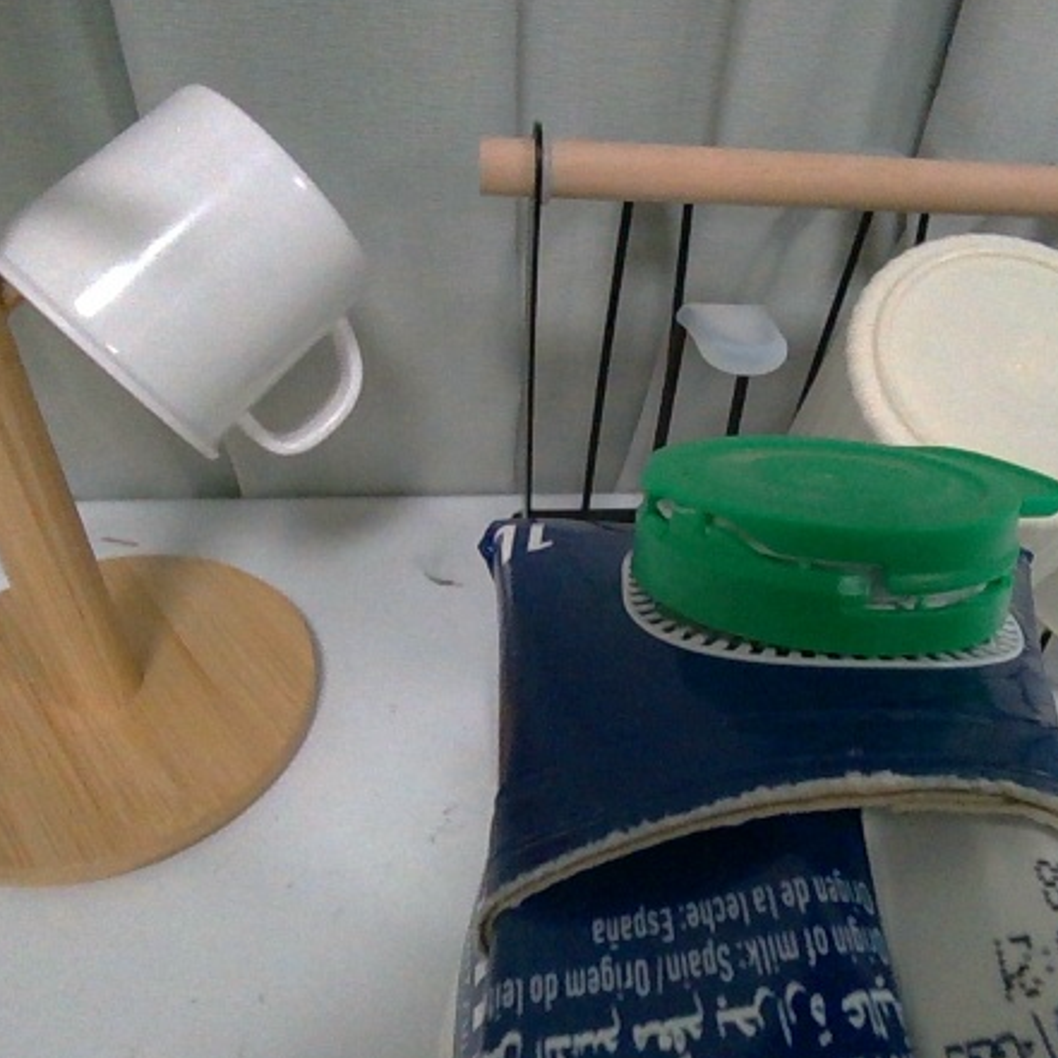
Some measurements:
<question>need width of the white mug at <193, 269>
Report lengths in millimetres.</question>
<answer>About 88 mm.</answer>
